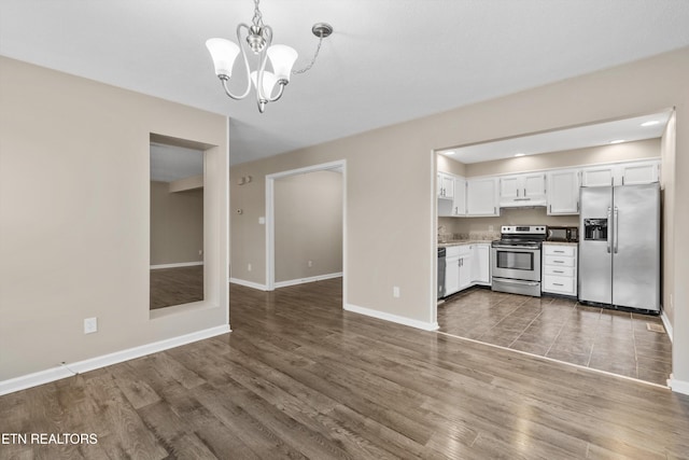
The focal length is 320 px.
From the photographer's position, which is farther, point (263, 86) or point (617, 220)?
point (617, 220)

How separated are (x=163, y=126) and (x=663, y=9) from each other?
391 cm

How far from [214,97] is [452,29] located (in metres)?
2.27

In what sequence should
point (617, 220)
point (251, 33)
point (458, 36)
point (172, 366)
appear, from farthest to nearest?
1. point (617, 220)
2. point (172, 366)
3. point (458, 36)
4. point (251, 33)

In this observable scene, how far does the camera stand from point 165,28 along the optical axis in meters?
2.04

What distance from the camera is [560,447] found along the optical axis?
1759 millimetres

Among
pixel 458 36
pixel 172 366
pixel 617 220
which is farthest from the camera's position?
pixel 617 220

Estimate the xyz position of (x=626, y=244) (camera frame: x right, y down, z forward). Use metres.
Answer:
(3.88, 0.19, 4.39)

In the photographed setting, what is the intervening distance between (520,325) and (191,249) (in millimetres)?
8964

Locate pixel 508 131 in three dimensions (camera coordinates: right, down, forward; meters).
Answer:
(1.57, -0.94, 3.04)

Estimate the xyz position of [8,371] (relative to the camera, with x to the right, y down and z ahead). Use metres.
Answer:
(-2.52, 1.06, 2.38)

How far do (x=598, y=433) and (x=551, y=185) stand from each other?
4538mm

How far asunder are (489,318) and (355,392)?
255 centimetres

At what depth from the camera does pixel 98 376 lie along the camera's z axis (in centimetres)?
260

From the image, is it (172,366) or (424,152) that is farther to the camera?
(424,152)

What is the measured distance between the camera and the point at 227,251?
3678 mm

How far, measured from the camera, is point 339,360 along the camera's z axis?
2.89m

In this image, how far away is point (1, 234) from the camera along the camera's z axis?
7.77ft

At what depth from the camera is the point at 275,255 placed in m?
6.10

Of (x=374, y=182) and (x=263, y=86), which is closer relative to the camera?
(x=263, y=86)

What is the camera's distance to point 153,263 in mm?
8898

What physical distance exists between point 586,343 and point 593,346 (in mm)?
90

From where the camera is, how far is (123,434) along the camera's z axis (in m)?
1.88
